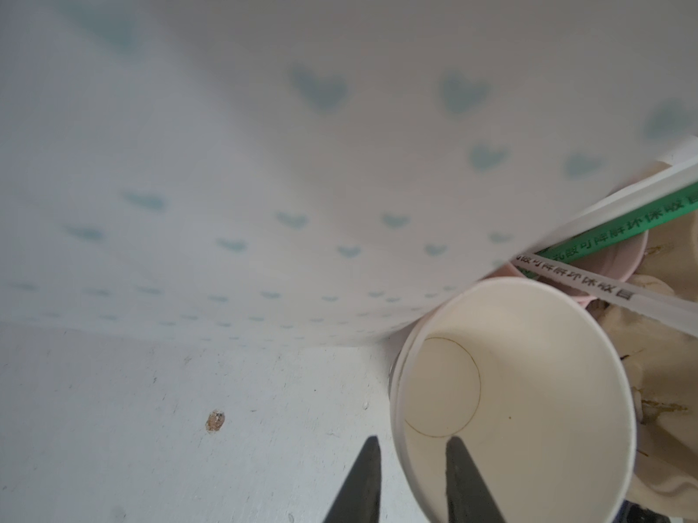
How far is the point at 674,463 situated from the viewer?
136 millimetres

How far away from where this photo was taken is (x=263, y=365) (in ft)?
0.700

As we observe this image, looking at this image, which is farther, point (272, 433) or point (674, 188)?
point (272, 433)

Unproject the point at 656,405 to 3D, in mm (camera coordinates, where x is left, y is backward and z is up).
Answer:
(-220, -164, -96)

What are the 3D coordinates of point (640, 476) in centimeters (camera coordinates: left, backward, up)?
(-16.0, -12.4, -11.1)

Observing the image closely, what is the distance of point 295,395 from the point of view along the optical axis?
0.207 m

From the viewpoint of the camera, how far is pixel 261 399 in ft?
0.680

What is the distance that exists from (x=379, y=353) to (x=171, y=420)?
0.139 meters

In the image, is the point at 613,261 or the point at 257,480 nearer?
the point at 613,261

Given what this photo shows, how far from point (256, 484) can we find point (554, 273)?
0.215 meters

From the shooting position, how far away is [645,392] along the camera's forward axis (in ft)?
0.558

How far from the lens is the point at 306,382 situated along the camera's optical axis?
21.0cm

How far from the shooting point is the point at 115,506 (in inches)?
7.55

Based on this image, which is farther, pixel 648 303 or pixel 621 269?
pixel 621 269

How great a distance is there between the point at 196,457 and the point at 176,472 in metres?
0.013

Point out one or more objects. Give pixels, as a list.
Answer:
- nested lidless cups (522,385)

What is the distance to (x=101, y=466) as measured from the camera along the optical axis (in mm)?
198

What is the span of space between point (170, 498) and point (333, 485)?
0.097 metres
